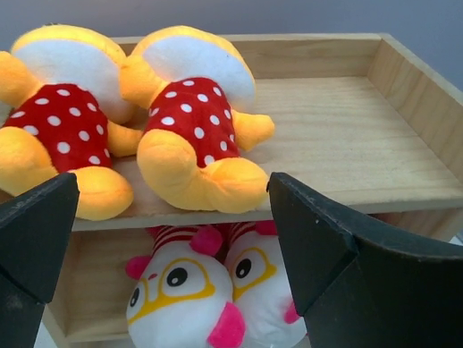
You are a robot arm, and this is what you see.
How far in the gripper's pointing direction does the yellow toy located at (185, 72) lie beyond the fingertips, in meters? Approximately 0.129 m.
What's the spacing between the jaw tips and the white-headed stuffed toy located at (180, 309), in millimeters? Approximately 222 mm.
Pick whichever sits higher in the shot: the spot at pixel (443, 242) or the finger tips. The finger tips.
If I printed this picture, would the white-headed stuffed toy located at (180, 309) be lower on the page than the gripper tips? Yes.
